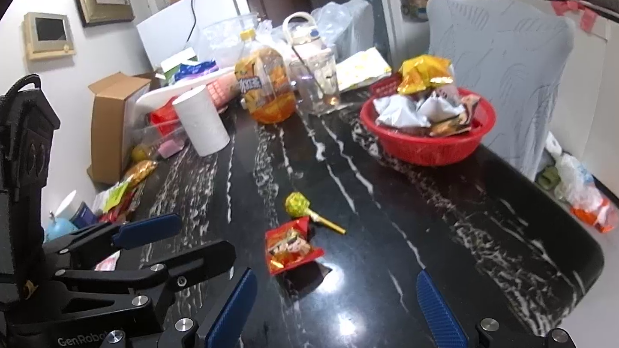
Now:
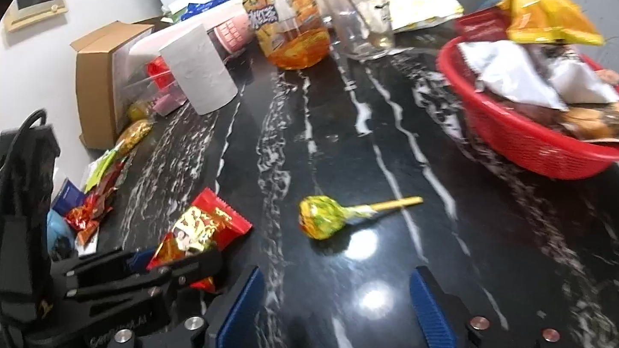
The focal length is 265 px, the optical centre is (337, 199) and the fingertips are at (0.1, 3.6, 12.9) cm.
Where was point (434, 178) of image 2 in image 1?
[361, 177]
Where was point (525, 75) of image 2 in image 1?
[404, 112]
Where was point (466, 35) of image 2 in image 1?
[377, 94]
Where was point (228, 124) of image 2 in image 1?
[228, 161]
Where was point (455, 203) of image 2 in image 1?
[373, 187]
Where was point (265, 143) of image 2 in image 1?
[259, 171]
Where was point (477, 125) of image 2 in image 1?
[384, 145]
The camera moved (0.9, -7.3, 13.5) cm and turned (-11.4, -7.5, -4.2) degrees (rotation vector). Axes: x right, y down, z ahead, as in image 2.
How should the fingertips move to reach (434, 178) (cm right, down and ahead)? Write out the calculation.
In image 1: (361, 177)
Lens distortion: small
Corrected for the turn = (361, 177) rotated by (11.4, 7.5, 4.2) degrees = (402, 124)
Disparity in y = 124 - 178 = -54 px
Pixels from centre = 124 - 199 = -75 px
Depth = (focal length · move down - pixels from centre · move ahead) / disparity = (265 · (-7.3) - (-75) · 13.5) / (-54) = (-1934.5 - (-1012.5)) / (-54) = -922 / (-54) = 17.1 cm
Right of the camera ≈ 6.5 cm
Down from the camera ≈ -1.4 cm
From the fingertips = (right, down, depth) - fingertips = (6.5, -1.4, 17.1) - (0.1, 3.6, 12.9) = (6.4, -5.0, 4.2) cm
Between the fingers? no
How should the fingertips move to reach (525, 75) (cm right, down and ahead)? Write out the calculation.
In image 1: (404, 112)
Lens distortion: too large to triangulate
Depth by eye ≈ 11.5 cm
Right of the camera ≈ 11.3 cm
Down from the camera ≈ -7.4 cm
From the fingertips = (right, down, depth) - fingertips = (11.3, -7.4, 11.5) - (0.1, 3.6, 12.9) = (11.2, -11.0, -1.4) cm
Between the fingers? no
